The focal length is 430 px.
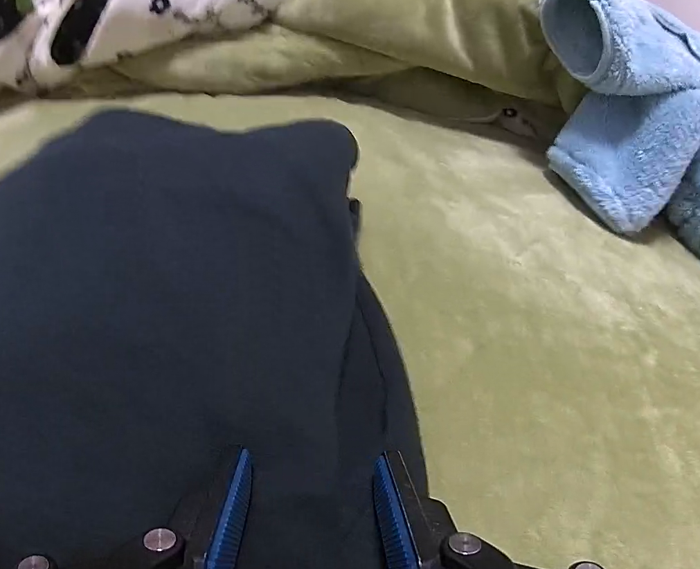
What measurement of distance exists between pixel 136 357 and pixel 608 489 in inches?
8.24

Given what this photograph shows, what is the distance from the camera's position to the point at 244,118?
427 mm

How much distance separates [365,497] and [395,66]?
490mm

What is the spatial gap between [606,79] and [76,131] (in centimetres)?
45.0

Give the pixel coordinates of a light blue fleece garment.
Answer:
(685, 112)

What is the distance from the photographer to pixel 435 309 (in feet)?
0.782

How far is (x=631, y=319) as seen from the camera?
264 mm

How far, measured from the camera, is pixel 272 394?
4.82 inches

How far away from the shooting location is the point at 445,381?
19.9cm

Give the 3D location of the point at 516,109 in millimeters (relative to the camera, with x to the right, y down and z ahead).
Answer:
(228, -245, 522)

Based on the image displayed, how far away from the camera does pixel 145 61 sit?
0.470 metres

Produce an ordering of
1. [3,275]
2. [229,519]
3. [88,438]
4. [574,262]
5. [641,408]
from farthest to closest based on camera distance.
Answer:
[574,262]
[641,408]
[3,275]
[88,438]
[229,519]

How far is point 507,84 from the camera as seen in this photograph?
44.0 centimetres

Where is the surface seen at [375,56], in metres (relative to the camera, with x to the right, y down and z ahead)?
(0.035, -0.273, 0.456)

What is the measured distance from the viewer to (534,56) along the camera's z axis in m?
0.403

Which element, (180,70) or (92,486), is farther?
(180,70)

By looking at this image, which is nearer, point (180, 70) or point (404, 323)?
point (404, 323)

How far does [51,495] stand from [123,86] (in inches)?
23.08
